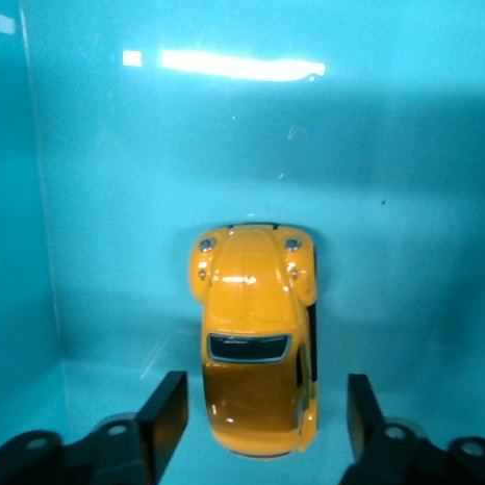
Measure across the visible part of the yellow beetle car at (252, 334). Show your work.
True span ≈ 8.9 cm
Opposite edges: (251, 224), (255, 457)
Apparent span = √((255 - 251)² + (457 - 224)²) = 233 px
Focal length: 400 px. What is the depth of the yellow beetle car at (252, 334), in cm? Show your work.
Distance = focal length × true span / apparent span = 400 × 8.9 / 233 = 15.3 cm
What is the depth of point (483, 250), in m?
0.162
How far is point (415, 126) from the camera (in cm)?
14.8
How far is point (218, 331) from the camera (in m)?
0.143
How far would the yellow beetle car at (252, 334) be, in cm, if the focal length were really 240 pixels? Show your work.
Distance = focal length × true span / apparent span = 240 × 8.9 / 233 = 9.2 cm
